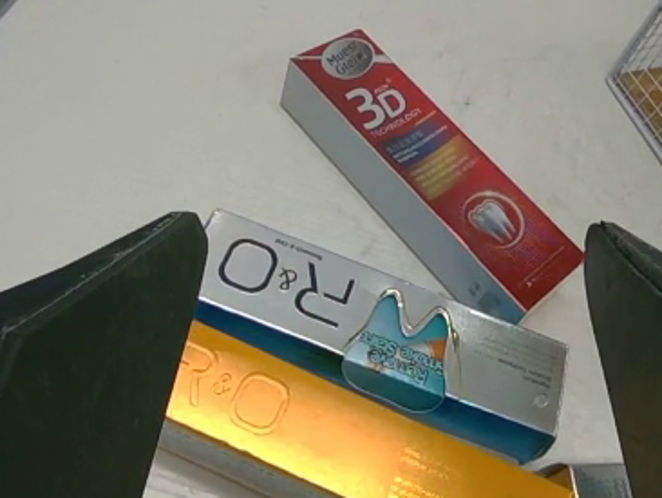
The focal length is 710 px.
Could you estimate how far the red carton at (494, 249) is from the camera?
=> 36.8 cm.
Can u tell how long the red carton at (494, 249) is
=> 18.9 cm.
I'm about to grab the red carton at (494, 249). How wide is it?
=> 6.4 cm.
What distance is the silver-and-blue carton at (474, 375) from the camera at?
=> 32.4 cm.
